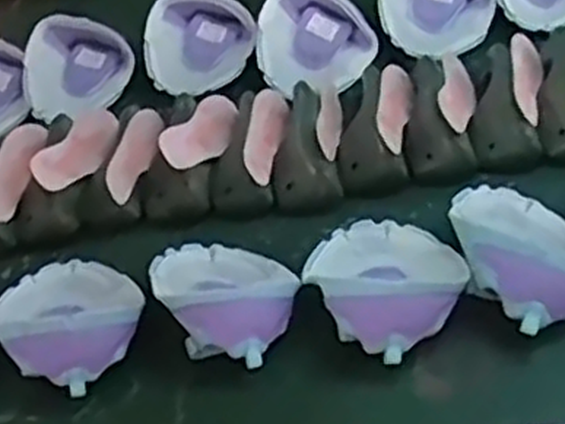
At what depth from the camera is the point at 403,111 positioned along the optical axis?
37.29 inches

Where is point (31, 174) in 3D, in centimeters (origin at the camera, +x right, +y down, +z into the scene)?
(-26.1, -3.9, 91.5)

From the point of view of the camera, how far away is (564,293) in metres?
0.75

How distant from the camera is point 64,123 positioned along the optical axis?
97.3 cm

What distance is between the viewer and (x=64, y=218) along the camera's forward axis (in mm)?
932

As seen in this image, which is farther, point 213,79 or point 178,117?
point 213,79

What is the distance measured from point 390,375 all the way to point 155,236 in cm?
28.8

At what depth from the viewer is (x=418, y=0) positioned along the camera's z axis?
1.10m

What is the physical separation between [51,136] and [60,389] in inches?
12.19

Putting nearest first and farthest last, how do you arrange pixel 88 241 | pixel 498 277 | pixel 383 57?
pixel 498 277 < pixel 88 241 < pixel 383 57

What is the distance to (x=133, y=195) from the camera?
0.92m

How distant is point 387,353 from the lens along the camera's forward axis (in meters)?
0.74

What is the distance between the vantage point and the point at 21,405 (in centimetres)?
79.5

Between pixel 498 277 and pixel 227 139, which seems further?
pixel 227 139

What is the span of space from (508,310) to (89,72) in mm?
624

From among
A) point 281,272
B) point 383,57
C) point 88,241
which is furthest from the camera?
point 383,57

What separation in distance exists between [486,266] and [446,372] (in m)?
0.10

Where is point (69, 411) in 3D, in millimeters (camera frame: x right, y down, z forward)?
(-190, 177, 785)

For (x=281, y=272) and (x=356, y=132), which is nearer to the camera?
(x=281, y=272)

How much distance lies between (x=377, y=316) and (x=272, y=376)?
11.3 centimetres

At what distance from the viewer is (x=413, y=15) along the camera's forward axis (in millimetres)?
1097

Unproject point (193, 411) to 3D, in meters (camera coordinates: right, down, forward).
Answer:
(-0.077, 0.172, 0.764)

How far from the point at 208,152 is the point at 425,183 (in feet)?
0.77
